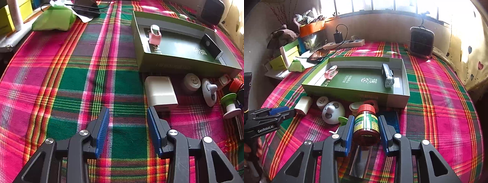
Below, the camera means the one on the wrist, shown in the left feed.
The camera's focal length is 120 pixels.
Operator: Which is at a greater distance from the camera, the green tissue pack at <54, 18> or the white charger at <160, 92>?
Robot: the green tissue pack
Operator: Give your best guess for how wide the white charger at <160, 92> is. [mm]
Robot: Just about 33 millimetres.
Operator: What is the depth value of the small white jar at <191, 81>? [mm]
Robot: Roughly 146 millimetres.
